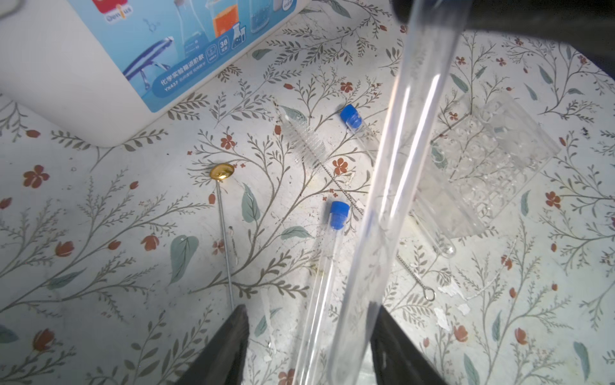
the gold-tipped rod at pixel x=224, y=233 lateral offset from jaws - Left by 6.4 cm.
the gold-tipped rod at pixel x=224, y=233 along-axis offset from fingertips - 7.8 cm.
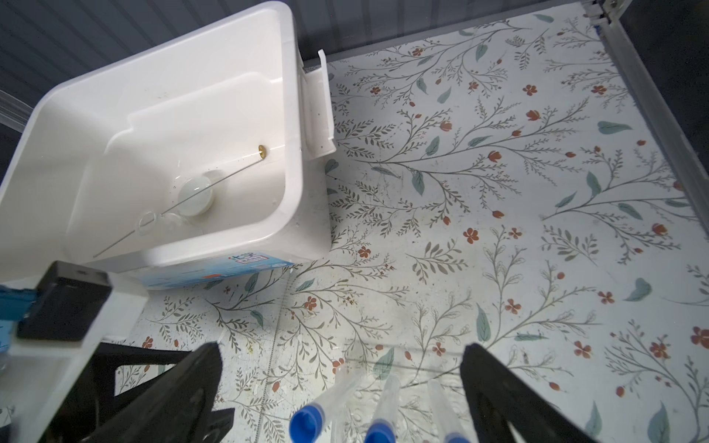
the tubes at pixel x=306, y=420 lateral offset from jaws - Left by 1.7 cm.
the tubes at pixel x=306, y=420 along-axis offset from fingertips - 1.0 cm.
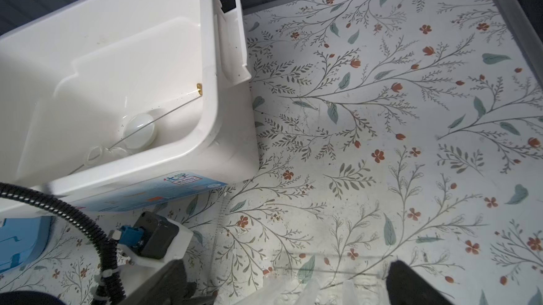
the small round vessel at pixel x=144, y=137 lateral offset from jaws - Left by 24.1 cm.
the thin rod at pixel x=174, y=109 along-axis offset from fingertips - 32.4 cm.
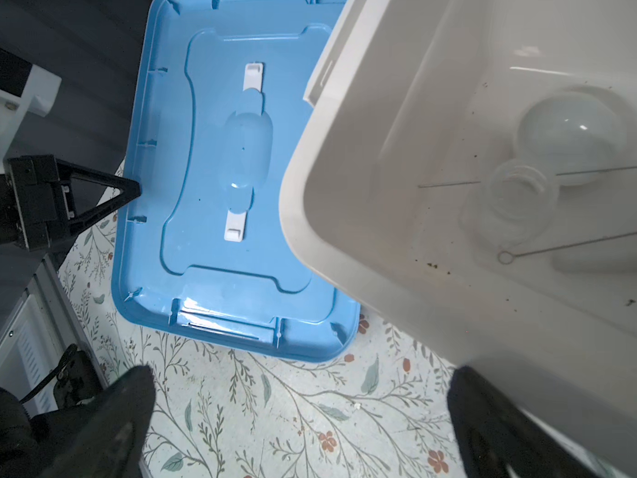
the small white bowl at pixel x=568, y=130 lateral offset from jaws - Right by 19.9 cm.
the small white bowl at pixel x=568, y=130 along-axis offset from fingertips - 16.2 cm.
